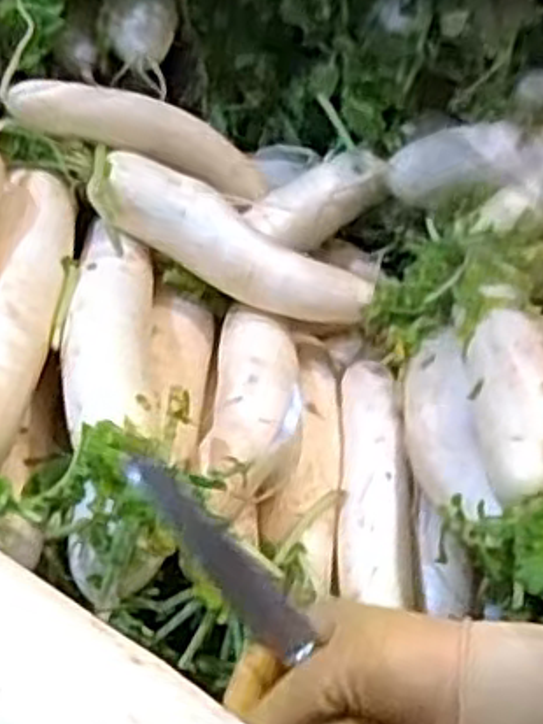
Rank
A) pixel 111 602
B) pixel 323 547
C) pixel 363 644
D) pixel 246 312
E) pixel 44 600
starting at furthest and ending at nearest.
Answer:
pixel 246 312 → pixel 323 547 → pixel 111 602 → pixel 363 644 → pixel 44 600

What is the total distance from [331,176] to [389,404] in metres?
0.23

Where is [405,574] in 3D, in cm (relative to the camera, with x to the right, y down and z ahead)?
(10.3, 16.4, 76.2)

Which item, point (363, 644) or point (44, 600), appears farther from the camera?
point (363, 644)

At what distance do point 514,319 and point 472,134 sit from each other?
24.0 cm

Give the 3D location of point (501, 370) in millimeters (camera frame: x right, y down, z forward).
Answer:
(167, 8, 738)

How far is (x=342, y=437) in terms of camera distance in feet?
2.79

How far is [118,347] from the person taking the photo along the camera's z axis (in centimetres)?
70.4

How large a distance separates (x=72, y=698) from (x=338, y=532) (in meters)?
0.49

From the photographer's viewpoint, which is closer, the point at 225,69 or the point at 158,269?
the point at 158,269

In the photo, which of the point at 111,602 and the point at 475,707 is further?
the point at 111,602

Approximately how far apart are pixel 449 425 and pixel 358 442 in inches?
3.10

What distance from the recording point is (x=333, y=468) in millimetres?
817

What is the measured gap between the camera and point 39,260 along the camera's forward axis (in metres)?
0.76

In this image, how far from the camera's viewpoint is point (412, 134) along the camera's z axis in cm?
98.7

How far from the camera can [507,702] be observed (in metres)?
0.40

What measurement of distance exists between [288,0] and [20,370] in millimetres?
461

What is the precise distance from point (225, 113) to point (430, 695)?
0.69 metres

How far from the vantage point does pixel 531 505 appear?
65.4 centimetres

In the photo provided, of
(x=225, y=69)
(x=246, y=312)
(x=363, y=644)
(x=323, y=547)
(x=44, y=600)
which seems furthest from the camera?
(x=225, y=69)

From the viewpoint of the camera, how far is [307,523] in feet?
2.52

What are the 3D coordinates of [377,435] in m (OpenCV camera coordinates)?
(0.085, 0.061, 0.806)

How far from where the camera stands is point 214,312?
34.60 inches
